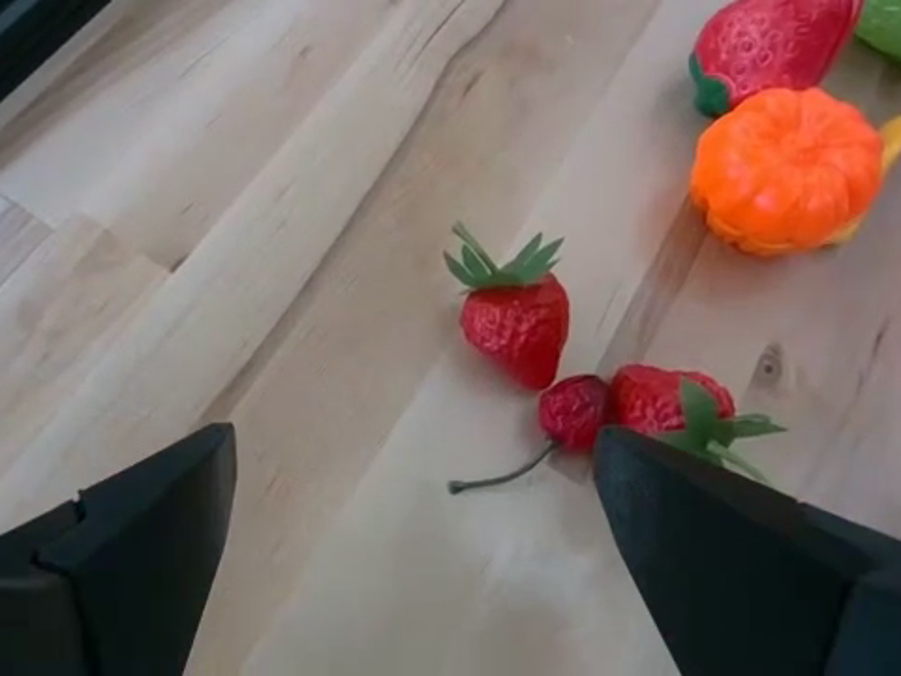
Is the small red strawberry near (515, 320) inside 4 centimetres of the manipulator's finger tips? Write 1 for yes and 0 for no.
0
